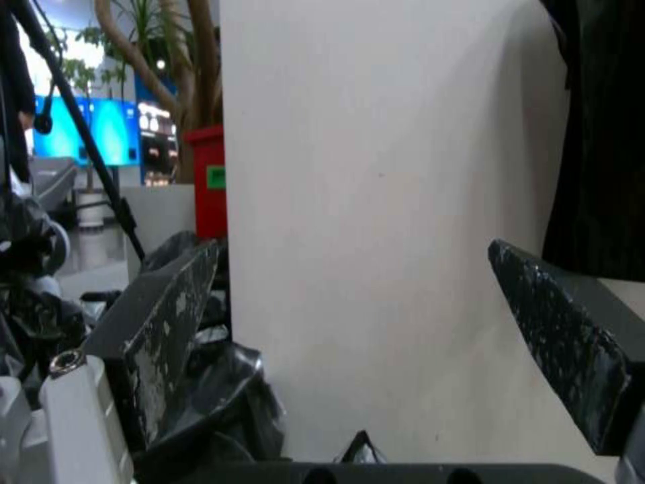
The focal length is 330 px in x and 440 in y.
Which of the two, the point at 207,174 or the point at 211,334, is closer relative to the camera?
the point at 211,334

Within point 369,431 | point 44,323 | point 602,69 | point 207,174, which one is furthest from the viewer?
point 207,174

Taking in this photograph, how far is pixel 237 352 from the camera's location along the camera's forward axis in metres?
0.474

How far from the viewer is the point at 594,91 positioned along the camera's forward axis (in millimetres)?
350

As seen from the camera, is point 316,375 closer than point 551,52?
No

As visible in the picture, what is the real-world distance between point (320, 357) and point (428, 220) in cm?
25.1

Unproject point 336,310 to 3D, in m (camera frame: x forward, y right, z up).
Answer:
(0.557, 0.022, -0.087)

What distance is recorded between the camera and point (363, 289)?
1.777 feet

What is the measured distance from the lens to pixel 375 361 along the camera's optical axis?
0.549 meters

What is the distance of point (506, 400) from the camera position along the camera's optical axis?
0.501m

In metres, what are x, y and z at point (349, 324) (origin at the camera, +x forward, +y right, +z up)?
(0.554, 0.044, -0.103)

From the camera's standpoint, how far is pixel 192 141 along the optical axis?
2.551ft

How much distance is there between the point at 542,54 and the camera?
0.444 meters

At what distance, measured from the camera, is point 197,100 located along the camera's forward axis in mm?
1017

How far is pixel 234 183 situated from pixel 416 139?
31.1 centimetres

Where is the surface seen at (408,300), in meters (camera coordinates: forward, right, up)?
(0.525, 0.135, -0.070)

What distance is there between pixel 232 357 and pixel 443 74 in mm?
433

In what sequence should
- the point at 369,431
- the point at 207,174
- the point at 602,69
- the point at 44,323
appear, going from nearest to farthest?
the point at 602,69
the point at 44,323
the point at 369,431
the point at 207,174

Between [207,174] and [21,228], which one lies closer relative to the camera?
[21,228]

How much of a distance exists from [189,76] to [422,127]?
0.841 metres

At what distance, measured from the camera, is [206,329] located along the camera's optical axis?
0.610 m

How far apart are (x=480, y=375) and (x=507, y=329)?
6.7 centimetres

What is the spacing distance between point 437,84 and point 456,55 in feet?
0.124
